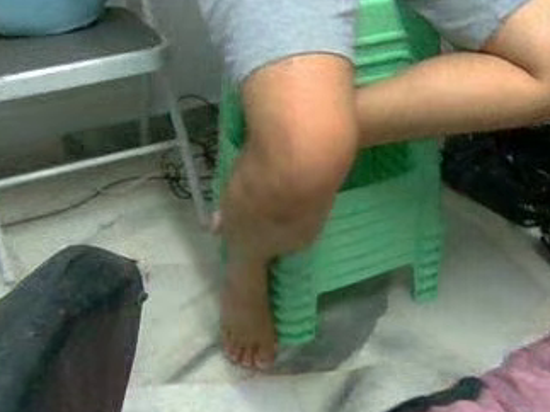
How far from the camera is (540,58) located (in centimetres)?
85.7

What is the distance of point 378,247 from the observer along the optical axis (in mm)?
1115

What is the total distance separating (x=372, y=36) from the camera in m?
0.955

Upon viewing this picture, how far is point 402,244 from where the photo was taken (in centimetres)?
113.4

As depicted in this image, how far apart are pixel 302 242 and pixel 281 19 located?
0.264 meters

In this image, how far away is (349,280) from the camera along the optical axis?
1128 millimetres

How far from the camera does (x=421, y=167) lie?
107.5 centimetres

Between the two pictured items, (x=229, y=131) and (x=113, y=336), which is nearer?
(x=113, y=336)

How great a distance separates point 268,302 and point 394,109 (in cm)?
37.1

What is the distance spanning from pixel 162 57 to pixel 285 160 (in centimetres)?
58.0

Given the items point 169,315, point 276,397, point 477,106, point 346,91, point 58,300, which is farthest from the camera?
point 169,315

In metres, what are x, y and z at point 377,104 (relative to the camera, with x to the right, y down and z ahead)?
(0.133, -0.130, 0.900)

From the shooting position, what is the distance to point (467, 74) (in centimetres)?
88.3

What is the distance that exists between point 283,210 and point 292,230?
4.3cm

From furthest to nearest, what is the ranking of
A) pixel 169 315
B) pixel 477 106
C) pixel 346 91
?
pixel 169 315 > pixel 477 106 > pixel 346 91

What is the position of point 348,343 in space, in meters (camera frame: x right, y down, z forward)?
(0.124, 0.231, 1.158)

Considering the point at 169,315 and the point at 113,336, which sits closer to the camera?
the point at 113,336

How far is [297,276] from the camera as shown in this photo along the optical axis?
107.0cm

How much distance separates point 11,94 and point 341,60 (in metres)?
0.627

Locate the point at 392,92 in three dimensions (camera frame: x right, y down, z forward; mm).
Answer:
(153, -146, 898)

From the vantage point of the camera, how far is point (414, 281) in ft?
3.945

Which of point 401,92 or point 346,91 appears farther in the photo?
point 401,92

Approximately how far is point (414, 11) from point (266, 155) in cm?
34.5
